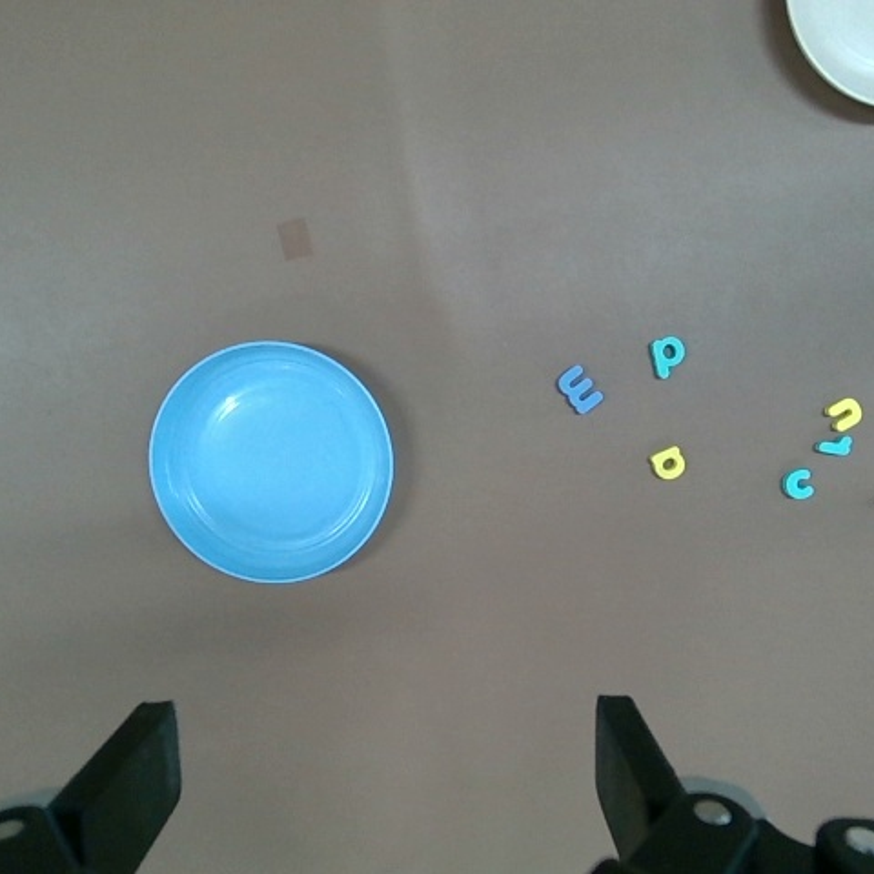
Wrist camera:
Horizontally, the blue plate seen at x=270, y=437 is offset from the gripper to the left.
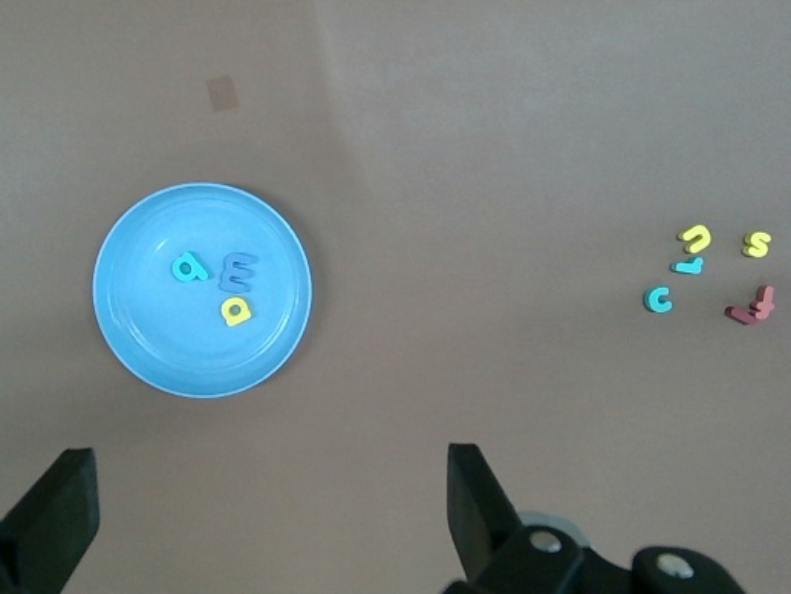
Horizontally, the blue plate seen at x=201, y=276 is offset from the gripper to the left.
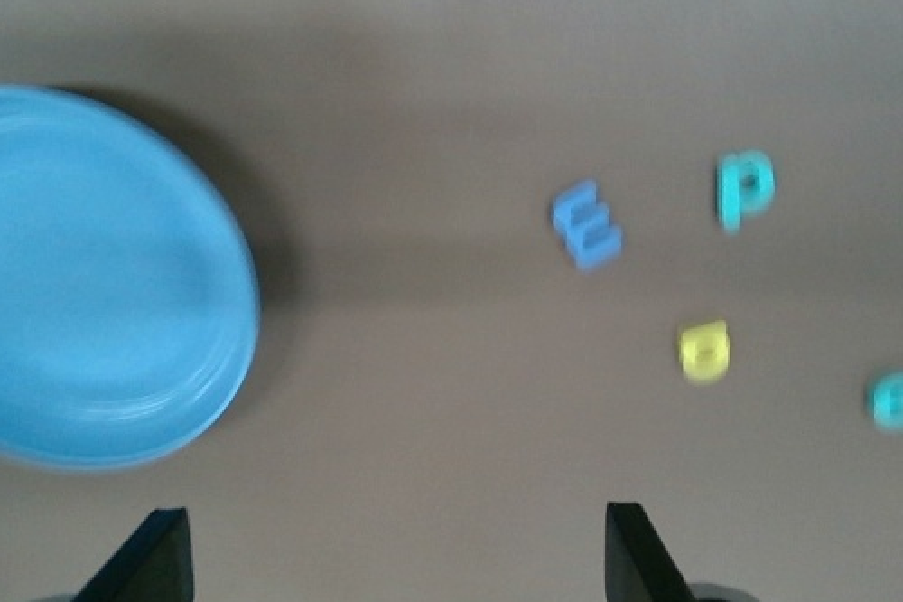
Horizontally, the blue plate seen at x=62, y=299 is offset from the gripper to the left.
